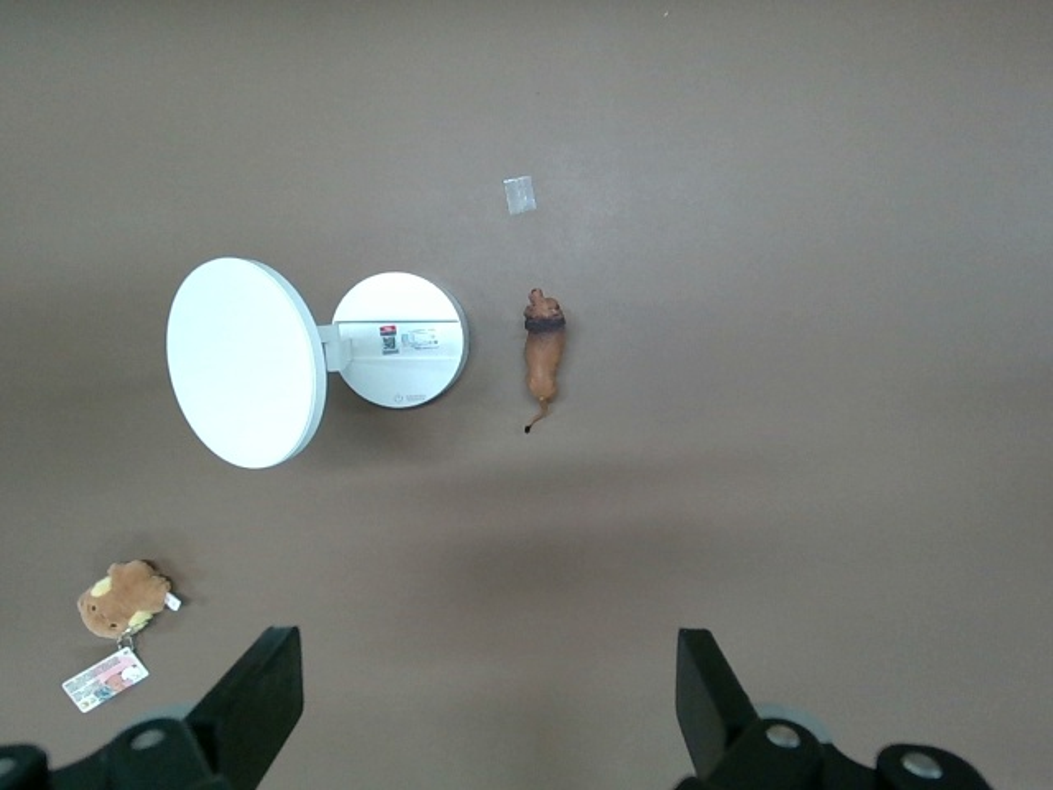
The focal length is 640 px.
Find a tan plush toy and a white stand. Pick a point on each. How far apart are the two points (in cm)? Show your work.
Tan plush toy: pixel (127, 601), depth ~ 60.3 cm
White stand: pixel (400, 339), depth ~ 55.9 cm
Gap in the image plane ~ 36.5 cm
Depth gap = 60.3 - 55.9 = 4.4 cm
Distance = sqrt(gap in the image plane**2 + depth gap**2) = sqrt(36.5**2 + 4.4**2) = 36.8 cm
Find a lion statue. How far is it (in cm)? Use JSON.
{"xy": [545, 354], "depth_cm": 52.5}
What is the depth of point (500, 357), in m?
0.580
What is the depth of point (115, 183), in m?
0.577
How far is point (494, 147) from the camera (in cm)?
55.5
